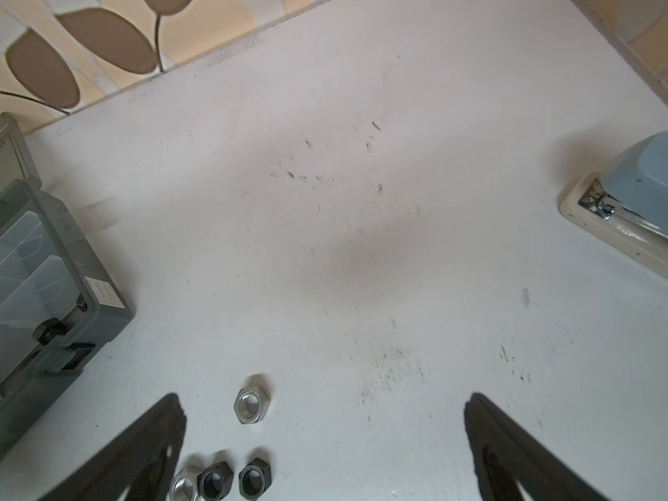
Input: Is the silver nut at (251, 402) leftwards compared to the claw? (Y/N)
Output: Y
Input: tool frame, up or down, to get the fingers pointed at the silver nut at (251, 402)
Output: down
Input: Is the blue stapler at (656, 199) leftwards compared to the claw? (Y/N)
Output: N
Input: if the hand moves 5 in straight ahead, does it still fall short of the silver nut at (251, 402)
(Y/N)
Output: N
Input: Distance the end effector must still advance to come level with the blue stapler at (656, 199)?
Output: around 10.3 cm
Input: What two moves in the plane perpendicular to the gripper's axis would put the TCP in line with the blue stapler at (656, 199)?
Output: 19.8 cm right; 3.7 cm up
